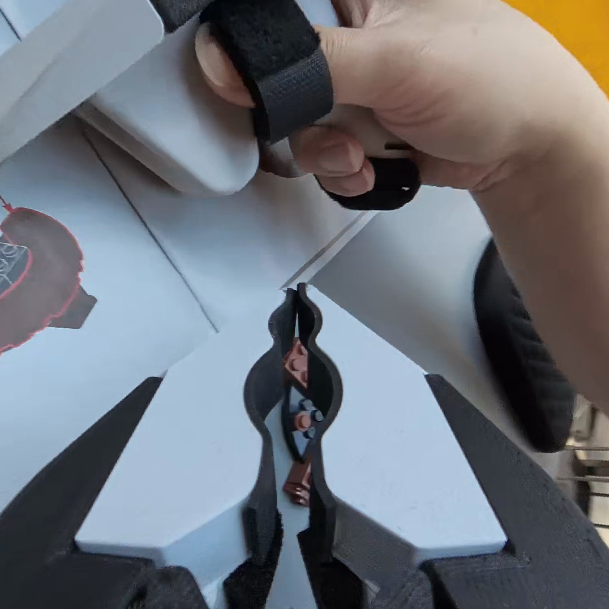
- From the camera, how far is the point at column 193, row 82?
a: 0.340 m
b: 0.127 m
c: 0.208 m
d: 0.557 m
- b
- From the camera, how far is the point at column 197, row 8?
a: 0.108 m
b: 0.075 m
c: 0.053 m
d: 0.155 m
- a
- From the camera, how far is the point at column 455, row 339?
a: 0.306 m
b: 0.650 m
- a
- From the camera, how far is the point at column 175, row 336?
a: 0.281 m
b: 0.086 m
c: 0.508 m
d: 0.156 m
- d
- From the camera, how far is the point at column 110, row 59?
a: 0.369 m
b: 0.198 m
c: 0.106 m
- c
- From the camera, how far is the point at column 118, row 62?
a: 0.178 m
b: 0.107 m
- b
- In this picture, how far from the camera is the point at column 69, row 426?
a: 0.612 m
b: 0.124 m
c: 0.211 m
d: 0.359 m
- b
